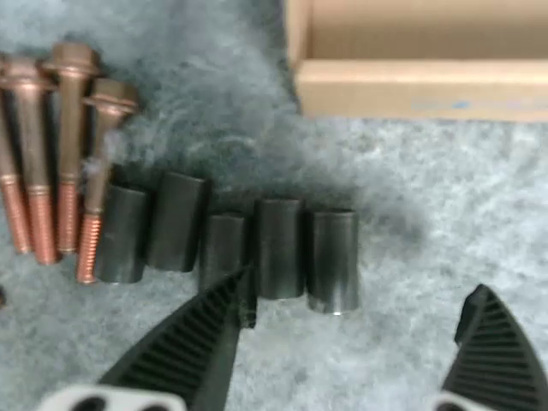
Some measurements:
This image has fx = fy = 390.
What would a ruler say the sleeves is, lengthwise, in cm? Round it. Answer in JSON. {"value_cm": 3}
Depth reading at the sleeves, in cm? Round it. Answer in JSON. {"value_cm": 13}
